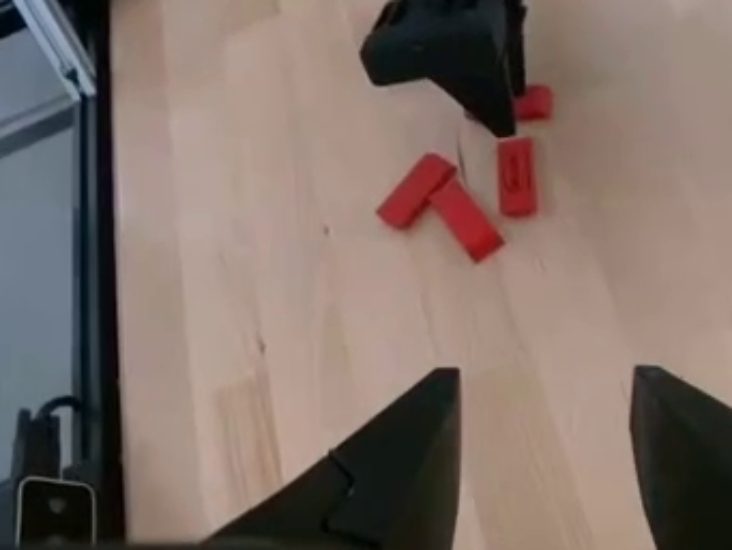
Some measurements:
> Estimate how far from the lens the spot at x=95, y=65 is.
57.1 cm
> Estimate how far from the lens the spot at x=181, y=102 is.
52.0 cm
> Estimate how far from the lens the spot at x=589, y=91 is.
38.6 cm
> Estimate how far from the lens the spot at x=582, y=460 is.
30.8 cm
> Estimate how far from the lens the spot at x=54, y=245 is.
51.6 cm
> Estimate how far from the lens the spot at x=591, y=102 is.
38.3 cm
